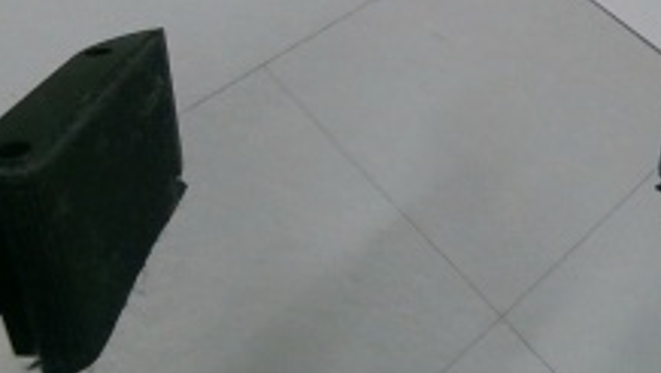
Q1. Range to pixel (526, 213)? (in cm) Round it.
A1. Roughly 16 cm

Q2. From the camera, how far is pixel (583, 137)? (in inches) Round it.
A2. Roughly 7 in

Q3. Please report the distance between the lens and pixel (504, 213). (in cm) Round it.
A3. Roughly 16 cm

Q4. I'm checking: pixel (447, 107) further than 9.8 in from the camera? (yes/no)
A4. No

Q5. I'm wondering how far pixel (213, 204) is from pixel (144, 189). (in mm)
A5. Roughly 66 mm

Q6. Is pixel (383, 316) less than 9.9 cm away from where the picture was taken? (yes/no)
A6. No

